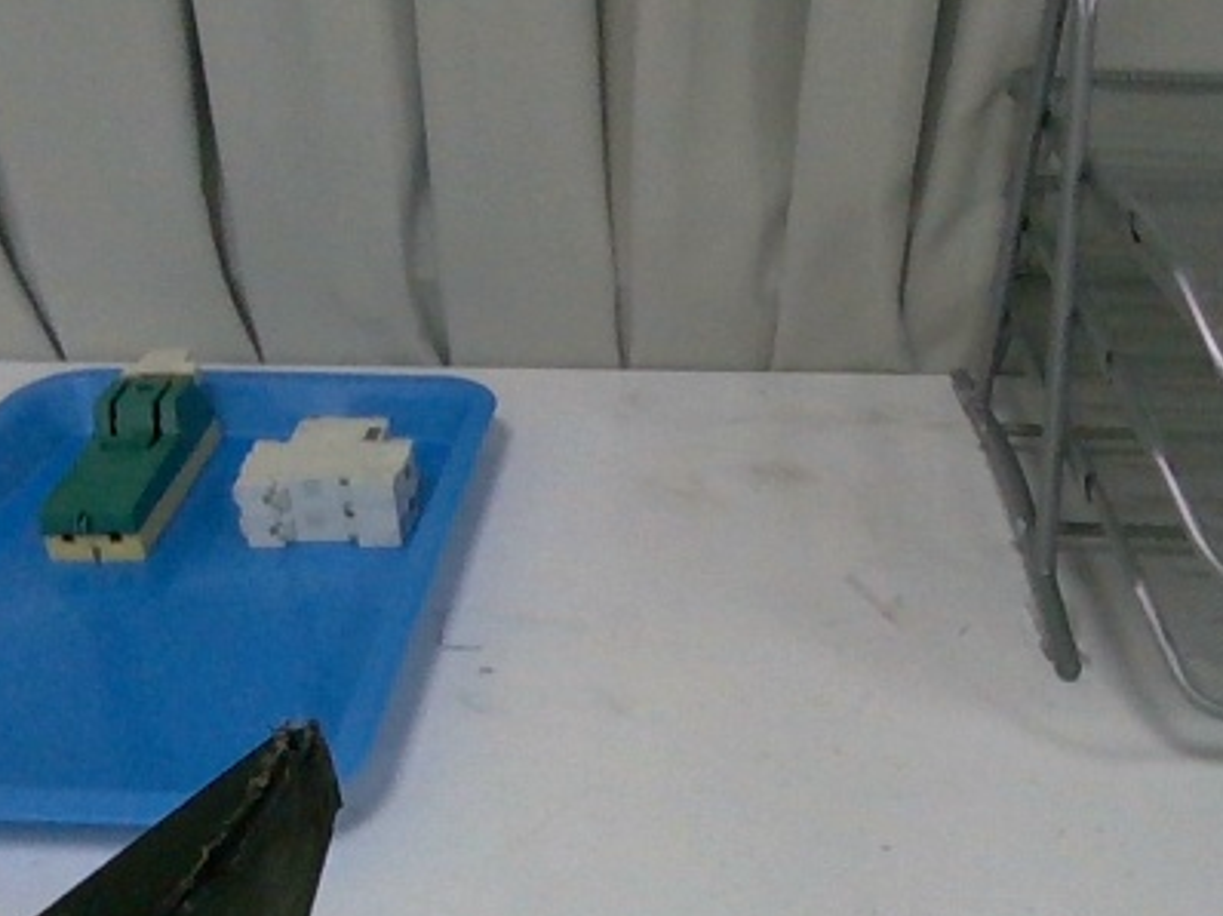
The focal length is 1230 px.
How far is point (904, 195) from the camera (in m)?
0.687
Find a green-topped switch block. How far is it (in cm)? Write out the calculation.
Position in the image: (133, 462)
Opposite edges: (87, 446), (184, 499)
Size in pixels = sqrt((184 - 87)^2 + (499 - 446)^2) = 111 px
Actual size ≈ 5.4 cm
Depth = focal length * actual size / size in pixels = 1230 * 5.4 / 111 = 59.8 cm
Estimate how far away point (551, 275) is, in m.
0.721
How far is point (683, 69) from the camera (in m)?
0.643
